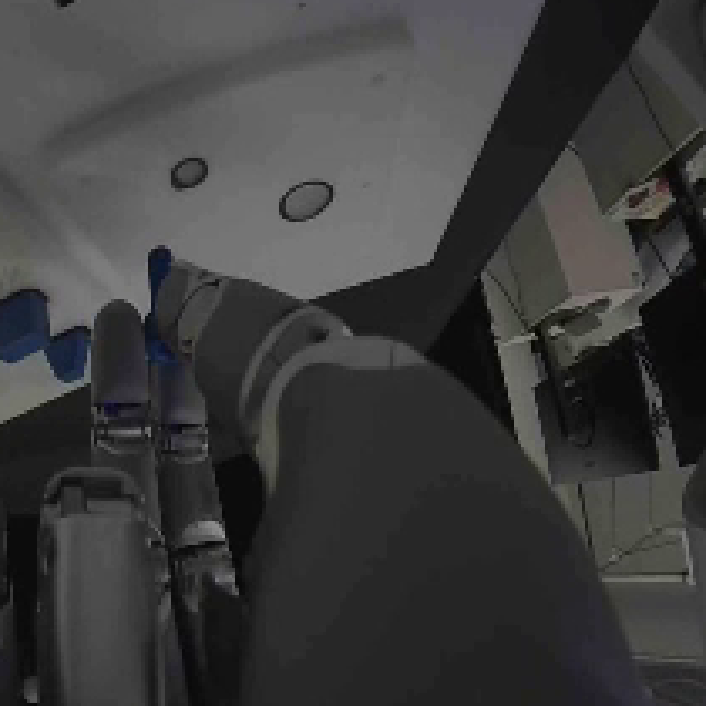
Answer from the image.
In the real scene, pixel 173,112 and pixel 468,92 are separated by 11cm, point to point.
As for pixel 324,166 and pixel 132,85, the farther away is pixel 324,166.
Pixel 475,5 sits 13cm from the camera.
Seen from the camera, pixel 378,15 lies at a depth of 12cm.
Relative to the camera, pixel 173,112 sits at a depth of 12cm.
